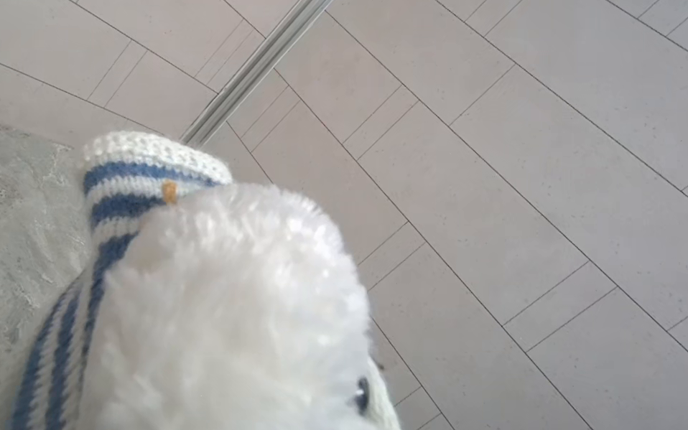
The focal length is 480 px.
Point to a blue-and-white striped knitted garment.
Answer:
[54, 379]

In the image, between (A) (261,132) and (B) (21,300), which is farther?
(A) (261,132)

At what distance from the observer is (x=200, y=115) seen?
0.892 meters

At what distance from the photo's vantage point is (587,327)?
717 mm

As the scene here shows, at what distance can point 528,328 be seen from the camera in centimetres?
73.4

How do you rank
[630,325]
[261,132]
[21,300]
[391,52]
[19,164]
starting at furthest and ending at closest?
[261,132] > [391,52] > [630,325] > [19,164] > [21,300]

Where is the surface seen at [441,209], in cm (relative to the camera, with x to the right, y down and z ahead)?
(12.9, -0.9, 77.9)

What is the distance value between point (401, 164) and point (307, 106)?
0.192 meters

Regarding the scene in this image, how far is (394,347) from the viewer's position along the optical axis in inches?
30.62

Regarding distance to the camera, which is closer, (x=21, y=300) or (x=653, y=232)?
(x=21, y=300)

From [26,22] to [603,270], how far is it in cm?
79.1

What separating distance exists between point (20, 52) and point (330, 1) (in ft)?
1.766

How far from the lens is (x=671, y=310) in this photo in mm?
698

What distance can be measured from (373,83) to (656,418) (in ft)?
1.719

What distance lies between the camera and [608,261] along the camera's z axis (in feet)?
2.359

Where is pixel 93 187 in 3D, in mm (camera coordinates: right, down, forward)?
(-58, -5, 101)

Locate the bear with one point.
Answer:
(248, 342)

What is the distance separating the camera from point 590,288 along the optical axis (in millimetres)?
721

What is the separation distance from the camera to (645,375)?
698 millimetres
